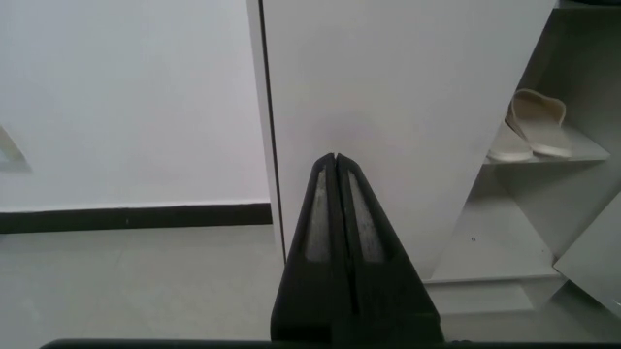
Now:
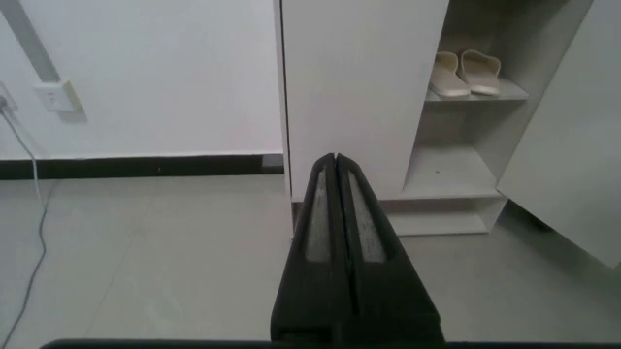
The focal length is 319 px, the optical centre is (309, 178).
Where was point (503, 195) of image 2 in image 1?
[562, 275]
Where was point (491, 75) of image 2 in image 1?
[553, 124]
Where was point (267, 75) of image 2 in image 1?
[255, 115]
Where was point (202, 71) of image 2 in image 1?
[171, 111]
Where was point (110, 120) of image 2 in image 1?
[59, 168]
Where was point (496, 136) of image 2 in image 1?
[551, 196]
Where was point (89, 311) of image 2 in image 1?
out of view
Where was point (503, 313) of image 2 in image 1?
out of view
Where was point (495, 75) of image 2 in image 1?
[558, 124]
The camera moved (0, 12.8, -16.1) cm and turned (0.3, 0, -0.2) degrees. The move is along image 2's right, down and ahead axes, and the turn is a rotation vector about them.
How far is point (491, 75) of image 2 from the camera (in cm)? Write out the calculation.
In image 1: (553, 124)
Lens distortion: small
With the camera's turn undone = (553, 124) rotated by (-0.3, 0, 0.2) degrees = (553, 127)
Parallax in x = 553 - 491 = 62 px
Pixels from centre = 553 - 309 = 244 px
Depth = (focal length × move right - pixels from centre × move ahead) / parallax = (319 × 0 - 244 × (-16.1)) / 62 = (0 - (-3928.4)) / 62 = 3928.4 / 62 = 63.4 cm
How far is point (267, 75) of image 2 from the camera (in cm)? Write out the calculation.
In image 1: (255, 115)
Lens distortion: small
With the camera's turn undone = (255, 115) rotated by (-0.3, 0, 0.2) degrees = (255, 117)
Parallax in y = 117 - 75 = 42 px
Pixels from centre = 117 - 178 = -61 px
Depth = (focal length × move down - pixels from centre × move ahead) / parallax = (319 × 12.8 - (-61) × (-16.1)) / 42 = (4083.2 - 982.1) / 42 = 3101.1 / 42 = 73.8 cm
